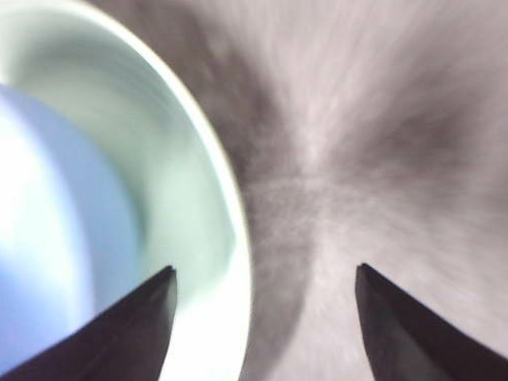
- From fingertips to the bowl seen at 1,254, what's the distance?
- Around 123 mm.
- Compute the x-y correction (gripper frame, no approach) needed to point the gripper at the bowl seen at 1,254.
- 106 mm left / 26 mm down.
